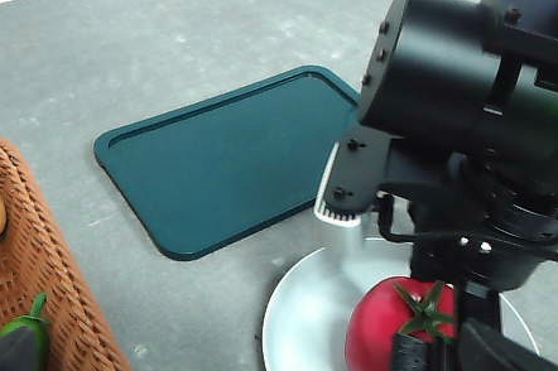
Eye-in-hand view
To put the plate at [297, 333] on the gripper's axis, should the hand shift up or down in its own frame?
down

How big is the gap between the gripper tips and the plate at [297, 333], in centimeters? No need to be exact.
29

